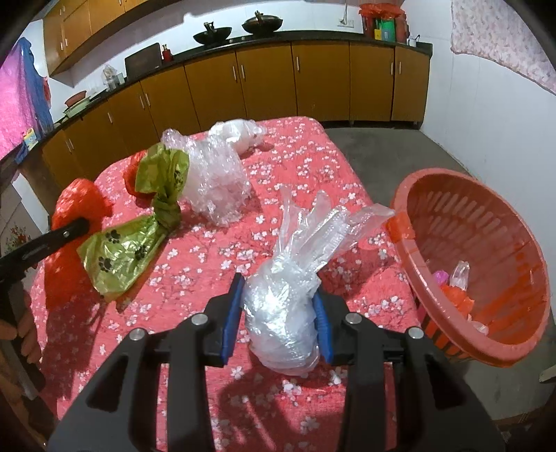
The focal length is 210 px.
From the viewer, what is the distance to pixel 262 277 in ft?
0.350

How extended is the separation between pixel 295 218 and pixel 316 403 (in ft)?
0.386

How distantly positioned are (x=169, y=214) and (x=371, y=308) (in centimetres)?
20.6

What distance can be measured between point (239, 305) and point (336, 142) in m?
1.490

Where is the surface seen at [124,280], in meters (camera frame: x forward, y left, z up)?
(0.160, 0.145, -0.050)

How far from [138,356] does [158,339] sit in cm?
1.6

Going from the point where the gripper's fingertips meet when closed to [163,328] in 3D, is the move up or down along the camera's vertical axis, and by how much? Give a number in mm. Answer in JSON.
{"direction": "down", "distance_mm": 45}

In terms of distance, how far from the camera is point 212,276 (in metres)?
0.173

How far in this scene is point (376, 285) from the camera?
0.486 feet

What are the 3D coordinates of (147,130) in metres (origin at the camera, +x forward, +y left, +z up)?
(1.401, 1.080, 0.798)

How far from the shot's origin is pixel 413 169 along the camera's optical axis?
109.8 cm

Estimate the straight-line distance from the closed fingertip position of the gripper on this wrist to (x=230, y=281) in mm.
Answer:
56

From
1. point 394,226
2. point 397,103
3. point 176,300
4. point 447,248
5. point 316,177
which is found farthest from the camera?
point 397,103

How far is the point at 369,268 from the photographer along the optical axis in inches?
6.26

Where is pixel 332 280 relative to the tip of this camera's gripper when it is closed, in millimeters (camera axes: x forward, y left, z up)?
(27, -40, -4)

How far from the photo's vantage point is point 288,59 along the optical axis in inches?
44.41

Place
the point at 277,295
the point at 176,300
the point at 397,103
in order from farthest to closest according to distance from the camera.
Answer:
the point at 397,103, the point at 176,300, the point at 277,295

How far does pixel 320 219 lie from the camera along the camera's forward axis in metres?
0.131

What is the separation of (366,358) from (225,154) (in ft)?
0.670

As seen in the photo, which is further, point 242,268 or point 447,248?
point 447,248

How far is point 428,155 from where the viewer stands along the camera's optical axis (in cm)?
119.3

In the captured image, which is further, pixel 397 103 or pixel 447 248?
pixel 397 103

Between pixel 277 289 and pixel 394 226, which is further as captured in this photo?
pixel 394 226

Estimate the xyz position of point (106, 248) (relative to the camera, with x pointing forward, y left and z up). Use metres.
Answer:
(0.158, 0.167, -0.020)

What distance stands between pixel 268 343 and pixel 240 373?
0.058 m

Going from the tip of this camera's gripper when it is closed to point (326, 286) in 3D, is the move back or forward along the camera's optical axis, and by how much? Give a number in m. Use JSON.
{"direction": "forward", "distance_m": 0.024}

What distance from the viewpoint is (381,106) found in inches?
54.07
